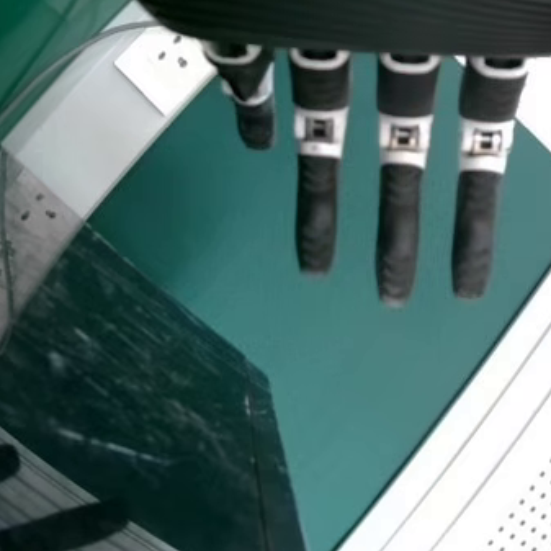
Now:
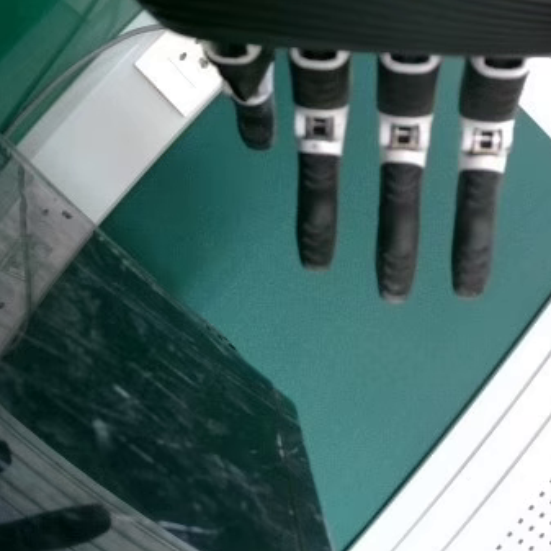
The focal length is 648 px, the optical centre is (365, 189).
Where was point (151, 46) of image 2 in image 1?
[130, 45]
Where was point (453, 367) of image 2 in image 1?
[438, 361]
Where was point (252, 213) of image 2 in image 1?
[233, 209]
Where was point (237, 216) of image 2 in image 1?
[218, 213]
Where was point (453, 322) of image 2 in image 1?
[436, 316]
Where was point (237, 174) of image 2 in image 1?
[218, 171]
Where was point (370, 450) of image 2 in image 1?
[356, 446]
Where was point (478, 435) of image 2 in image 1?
[464, 430]
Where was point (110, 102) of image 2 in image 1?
[91, 101]
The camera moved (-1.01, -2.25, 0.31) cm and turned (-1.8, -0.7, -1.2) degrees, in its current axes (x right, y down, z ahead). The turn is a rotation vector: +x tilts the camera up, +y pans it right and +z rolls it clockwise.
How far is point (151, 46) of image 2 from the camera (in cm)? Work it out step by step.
Same point in image 1: (130, 45)
Lens distortion: too large to triangulate
Estimated depth ≈ 50.4 cm
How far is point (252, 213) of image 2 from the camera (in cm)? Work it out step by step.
Same point in image 1: (233, 209)
Lens distortion: small
With the camera's turn undone = (233, 209) rotated by (1.8, 0.7, 1.2) degrees = (241, 186)
Disparity in y = 186 − 213 = -27 px
Pixels from centre = 186 − 189 = -3 px
Depth = (focal length × move down − pixels from centre × move ahead) / disparity = (648 × (-2.25) − (-3) × 0.31) / (-27) = (-1458 − (-0.93)) / (-27) = -1457.07 / (-27) = 54.0 cm
